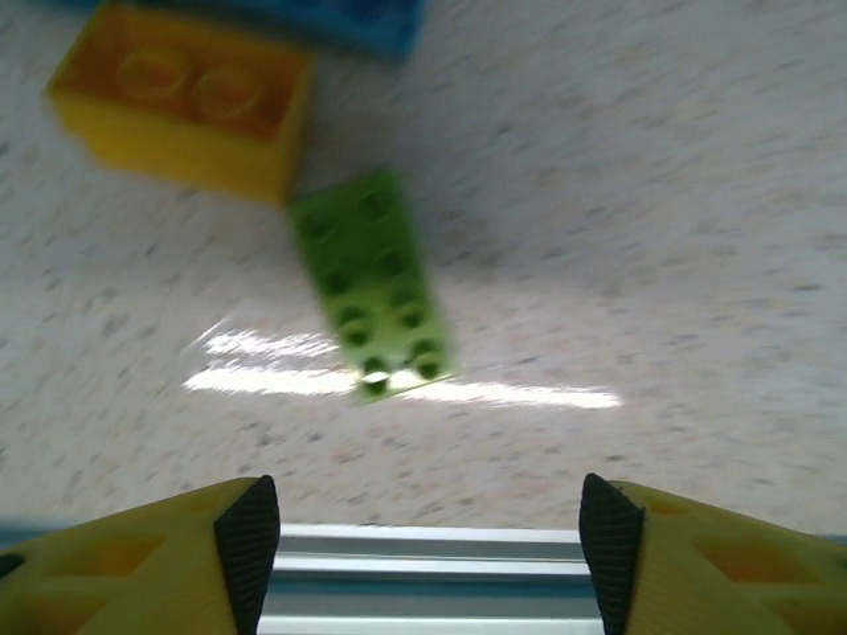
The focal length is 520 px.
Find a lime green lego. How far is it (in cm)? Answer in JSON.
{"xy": [372, 283], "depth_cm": 14.5}
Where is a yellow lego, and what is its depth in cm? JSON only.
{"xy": [187, 111], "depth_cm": 11.1}
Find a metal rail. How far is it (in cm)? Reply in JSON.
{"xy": [424, 557], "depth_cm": 19.1}
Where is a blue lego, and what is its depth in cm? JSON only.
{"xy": [351, 20], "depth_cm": 11.6}
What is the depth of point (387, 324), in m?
0.149
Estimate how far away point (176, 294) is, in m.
0.151
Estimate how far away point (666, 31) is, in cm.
14.2
